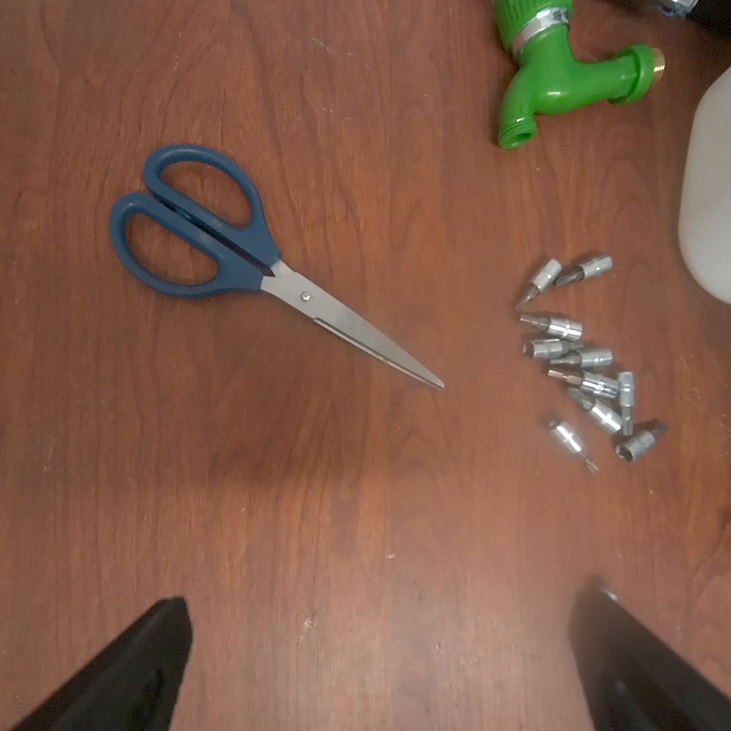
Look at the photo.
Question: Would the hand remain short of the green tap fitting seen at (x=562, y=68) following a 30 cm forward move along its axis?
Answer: Nope

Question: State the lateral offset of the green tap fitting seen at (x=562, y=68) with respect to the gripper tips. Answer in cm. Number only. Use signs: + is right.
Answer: 9.4

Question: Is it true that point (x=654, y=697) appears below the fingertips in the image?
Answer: Yep

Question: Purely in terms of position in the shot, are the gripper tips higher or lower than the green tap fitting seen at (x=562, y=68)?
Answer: Lower

